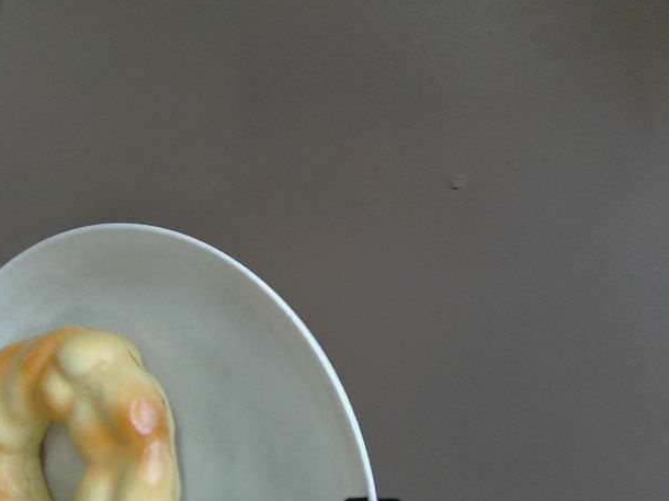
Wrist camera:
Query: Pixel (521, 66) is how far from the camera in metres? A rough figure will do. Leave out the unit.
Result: 0.21
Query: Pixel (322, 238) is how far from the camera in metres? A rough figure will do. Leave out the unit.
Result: 0.22
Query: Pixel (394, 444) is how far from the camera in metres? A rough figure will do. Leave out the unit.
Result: 0.20
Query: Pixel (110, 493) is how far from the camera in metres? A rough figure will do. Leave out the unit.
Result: 0.17
